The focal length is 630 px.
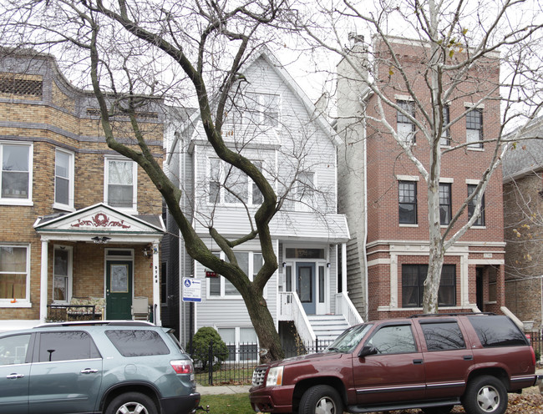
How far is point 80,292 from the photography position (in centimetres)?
2019

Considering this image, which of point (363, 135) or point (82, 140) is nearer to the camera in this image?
point (82, 140)

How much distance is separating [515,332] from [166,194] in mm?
6840

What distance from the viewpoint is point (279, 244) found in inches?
938

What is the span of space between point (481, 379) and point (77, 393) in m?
6.56

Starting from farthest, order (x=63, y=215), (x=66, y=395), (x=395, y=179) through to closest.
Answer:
(x=395, y=179) → (x=63, y=215) → (x=66, y=395)

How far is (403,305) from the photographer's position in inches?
917

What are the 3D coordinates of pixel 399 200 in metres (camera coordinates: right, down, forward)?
(4.82, -0.24, 23.69)

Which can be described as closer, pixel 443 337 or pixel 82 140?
pixel 443 337

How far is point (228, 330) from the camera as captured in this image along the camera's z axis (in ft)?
72.2

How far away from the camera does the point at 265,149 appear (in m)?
22.7

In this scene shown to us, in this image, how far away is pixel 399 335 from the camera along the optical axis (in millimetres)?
10711

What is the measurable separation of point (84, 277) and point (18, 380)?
1170cm

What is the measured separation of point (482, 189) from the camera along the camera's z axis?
15.4 metres

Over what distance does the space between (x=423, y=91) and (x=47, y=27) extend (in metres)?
15.8

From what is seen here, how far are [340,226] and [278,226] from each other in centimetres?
237

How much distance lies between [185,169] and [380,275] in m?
8.31

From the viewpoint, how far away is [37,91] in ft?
65.2

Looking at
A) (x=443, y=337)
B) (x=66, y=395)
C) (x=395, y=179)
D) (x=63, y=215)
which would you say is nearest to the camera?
(x=66, y=395)

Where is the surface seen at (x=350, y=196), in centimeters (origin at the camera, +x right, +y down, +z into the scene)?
(321, -43, 2566)

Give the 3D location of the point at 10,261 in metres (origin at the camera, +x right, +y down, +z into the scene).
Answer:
(-7.99, 1.67, 19.28)

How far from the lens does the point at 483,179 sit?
15.2 meters

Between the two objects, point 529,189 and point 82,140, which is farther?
point 529,189
